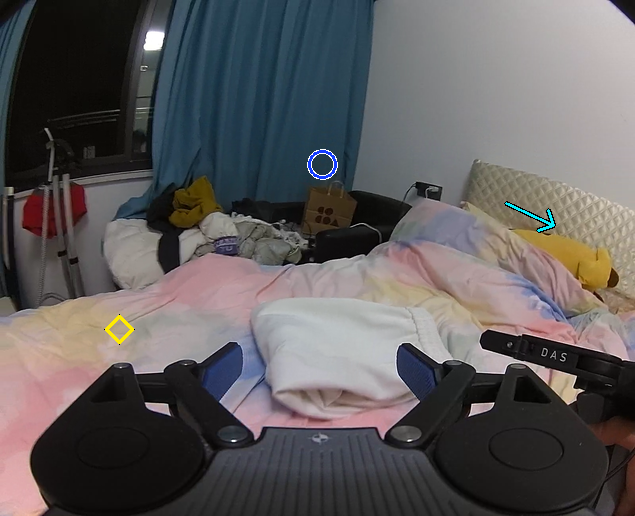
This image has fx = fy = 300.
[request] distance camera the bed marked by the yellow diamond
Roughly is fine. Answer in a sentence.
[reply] The bed marked by the yellow diamond sits about 0.5 m away.
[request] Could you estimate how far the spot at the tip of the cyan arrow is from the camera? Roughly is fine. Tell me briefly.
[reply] About 1.2 m from the camera.
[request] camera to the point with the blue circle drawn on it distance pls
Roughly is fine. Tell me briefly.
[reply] Close to 2.1 m.
